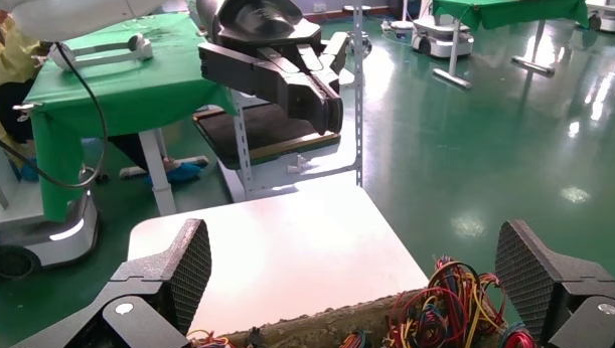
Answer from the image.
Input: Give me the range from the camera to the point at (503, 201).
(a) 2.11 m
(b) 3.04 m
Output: a
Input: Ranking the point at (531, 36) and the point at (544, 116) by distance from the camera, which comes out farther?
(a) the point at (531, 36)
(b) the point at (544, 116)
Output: a
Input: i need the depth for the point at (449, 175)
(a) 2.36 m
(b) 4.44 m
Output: a
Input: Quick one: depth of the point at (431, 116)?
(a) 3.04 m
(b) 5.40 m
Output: a
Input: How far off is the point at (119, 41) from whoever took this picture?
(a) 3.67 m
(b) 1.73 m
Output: b
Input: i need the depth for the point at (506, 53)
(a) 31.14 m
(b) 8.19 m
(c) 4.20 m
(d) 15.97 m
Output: c
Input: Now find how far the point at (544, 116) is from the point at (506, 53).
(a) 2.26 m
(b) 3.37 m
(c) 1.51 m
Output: c
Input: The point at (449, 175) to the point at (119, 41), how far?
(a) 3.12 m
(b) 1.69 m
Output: b
